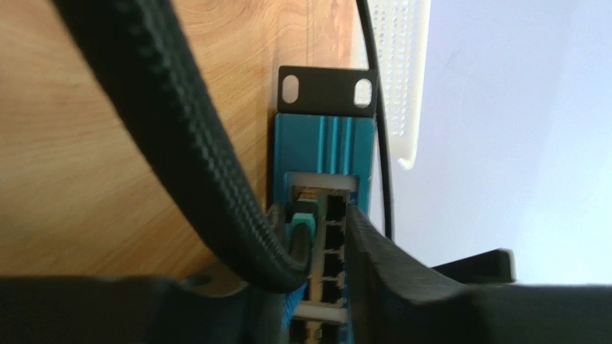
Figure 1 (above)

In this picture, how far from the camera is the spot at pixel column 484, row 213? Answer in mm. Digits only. 745
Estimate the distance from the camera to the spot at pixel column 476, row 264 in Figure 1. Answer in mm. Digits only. 246
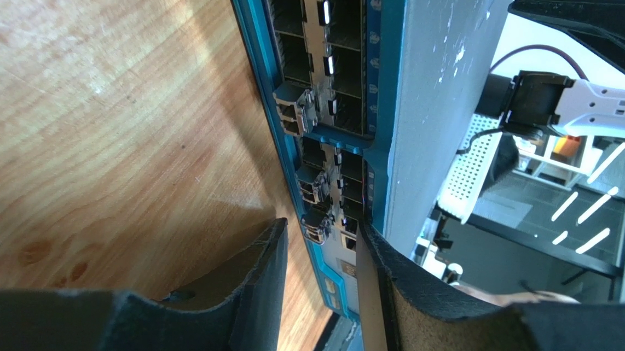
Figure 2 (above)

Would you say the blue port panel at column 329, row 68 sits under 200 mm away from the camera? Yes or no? Yes
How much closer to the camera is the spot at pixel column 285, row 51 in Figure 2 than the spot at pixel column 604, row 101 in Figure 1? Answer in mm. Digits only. 547
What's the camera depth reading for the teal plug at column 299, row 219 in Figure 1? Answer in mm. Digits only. 128
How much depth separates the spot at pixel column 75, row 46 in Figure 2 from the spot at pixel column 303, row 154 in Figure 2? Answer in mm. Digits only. 70
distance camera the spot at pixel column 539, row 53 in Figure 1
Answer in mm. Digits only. 662
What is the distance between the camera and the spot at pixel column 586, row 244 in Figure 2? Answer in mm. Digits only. 3241
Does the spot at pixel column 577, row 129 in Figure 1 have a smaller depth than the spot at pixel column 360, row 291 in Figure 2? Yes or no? No
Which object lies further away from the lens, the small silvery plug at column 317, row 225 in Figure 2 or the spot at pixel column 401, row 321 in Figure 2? small silvery plug at column 317, row 225 in Figure 2
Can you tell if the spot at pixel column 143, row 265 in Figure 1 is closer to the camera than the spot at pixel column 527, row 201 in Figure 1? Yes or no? Yes
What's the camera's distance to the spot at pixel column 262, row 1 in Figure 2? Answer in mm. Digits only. 87
